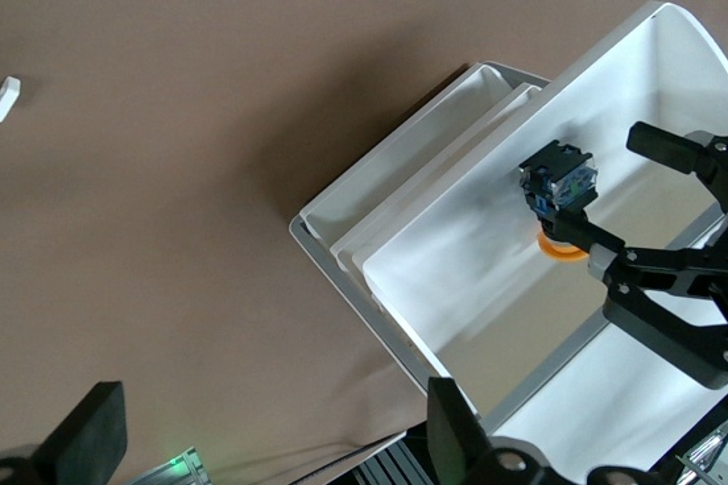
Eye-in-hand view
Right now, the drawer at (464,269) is 0.225 m from the gripper tips.
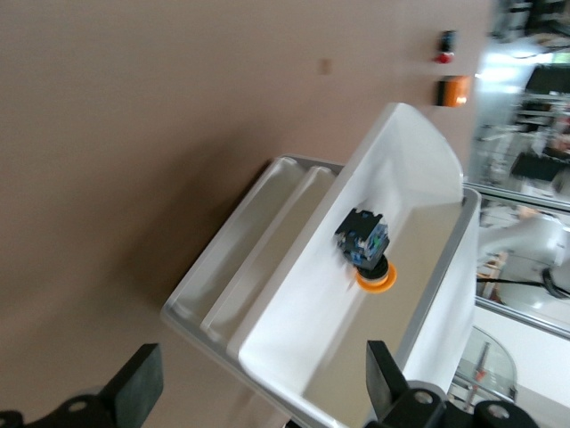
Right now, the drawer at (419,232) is 0.269 m from the gripper tips.
